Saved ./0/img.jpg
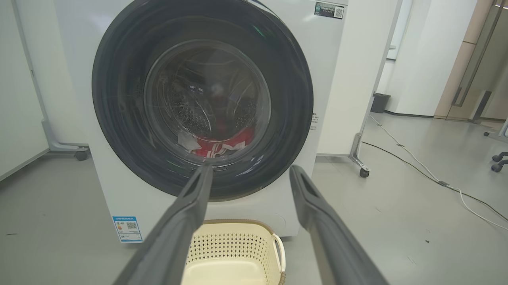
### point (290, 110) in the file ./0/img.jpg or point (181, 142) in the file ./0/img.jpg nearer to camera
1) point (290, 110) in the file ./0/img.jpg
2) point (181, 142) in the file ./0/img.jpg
1) point (290, 110) in the file ./0/img.jpg

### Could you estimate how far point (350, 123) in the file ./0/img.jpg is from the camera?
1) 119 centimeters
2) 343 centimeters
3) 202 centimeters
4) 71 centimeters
1) 119 centimeters

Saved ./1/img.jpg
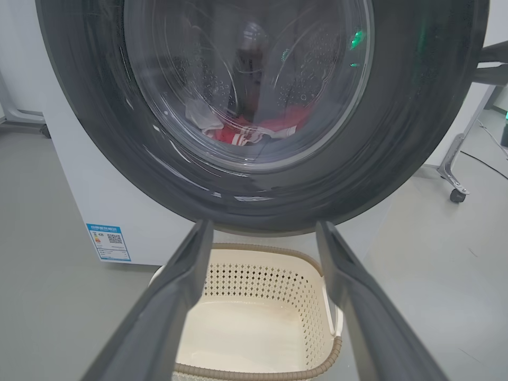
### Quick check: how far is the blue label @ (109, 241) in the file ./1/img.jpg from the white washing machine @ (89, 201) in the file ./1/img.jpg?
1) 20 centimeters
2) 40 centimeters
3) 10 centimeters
3) 10 centimeters

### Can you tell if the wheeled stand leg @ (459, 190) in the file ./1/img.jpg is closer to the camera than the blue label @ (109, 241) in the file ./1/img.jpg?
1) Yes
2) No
2) No

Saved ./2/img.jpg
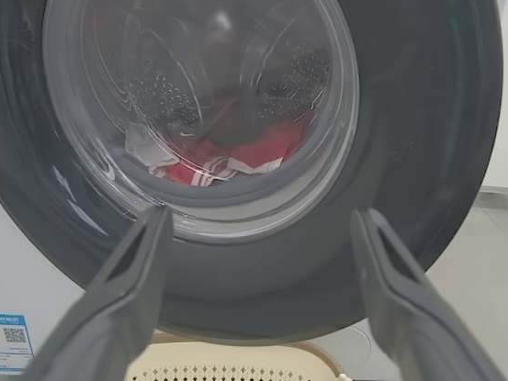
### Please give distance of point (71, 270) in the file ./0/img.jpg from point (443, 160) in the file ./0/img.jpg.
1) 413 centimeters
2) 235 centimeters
2) 235 centimeters

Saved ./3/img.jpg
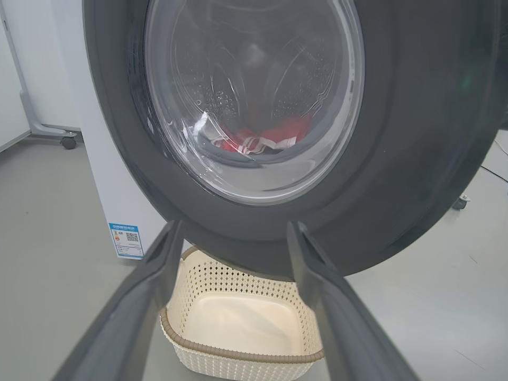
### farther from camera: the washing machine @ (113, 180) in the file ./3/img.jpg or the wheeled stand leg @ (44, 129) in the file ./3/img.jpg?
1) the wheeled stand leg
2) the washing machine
1) the wheeled stand leg

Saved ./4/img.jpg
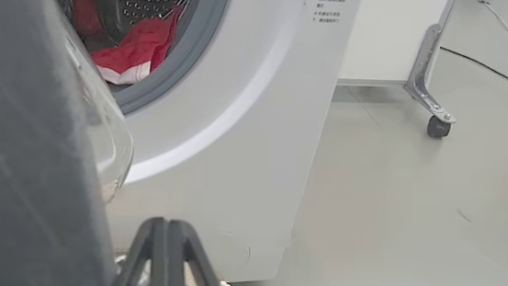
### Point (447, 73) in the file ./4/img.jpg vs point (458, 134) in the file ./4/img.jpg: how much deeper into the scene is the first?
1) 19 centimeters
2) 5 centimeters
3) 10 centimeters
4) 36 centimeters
4) 36 centimeters

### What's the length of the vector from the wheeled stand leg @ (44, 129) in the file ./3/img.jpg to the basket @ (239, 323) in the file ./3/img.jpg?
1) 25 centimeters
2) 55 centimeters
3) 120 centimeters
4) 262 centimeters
3) 120 centimeters

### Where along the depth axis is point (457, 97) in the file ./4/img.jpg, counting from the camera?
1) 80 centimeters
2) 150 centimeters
2) 150 centimeters

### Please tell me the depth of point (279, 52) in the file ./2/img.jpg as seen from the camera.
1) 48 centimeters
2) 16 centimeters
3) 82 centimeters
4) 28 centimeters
1) 48 centimeters

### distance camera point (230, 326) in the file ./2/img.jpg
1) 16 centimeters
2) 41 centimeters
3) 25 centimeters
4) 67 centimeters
2) 41 centimeters

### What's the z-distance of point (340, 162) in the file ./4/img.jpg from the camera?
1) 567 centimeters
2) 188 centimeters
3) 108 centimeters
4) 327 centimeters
3) 108 centimeters

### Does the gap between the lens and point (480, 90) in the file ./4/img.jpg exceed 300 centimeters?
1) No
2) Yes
1) No

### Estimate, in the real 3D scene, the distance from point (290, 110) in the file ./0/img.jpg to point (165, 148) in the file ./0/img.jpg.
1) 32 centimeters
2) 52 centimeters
1) 32 centimeters

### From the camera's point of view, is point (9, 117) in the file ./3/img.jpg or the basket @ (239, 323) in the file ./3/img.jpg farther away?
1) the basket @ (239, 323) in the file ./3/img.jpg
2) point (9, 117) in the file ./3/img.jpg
2) point (9, 117) in the file ./3/img.jpg

